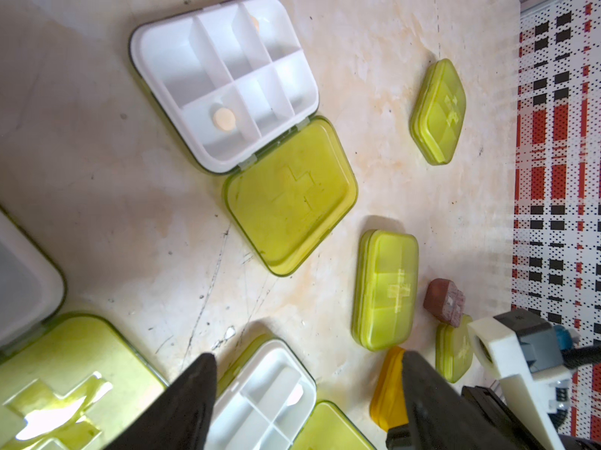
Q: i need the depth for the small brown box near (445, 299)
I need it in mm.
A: 284 mm, roughly.
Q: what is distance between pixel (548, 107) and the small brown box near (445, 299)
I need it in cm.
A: The distance is about 54.1 cm.
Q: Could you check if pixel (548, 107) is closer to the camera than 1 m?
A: Yes
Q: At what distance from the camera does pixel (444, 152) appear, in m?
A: Depth: 0.273 m.
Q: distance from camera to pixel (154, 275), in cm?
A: Its depth is about 12.9 cm.
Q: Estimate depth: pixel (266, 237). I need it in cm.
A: About 16.5 cm.
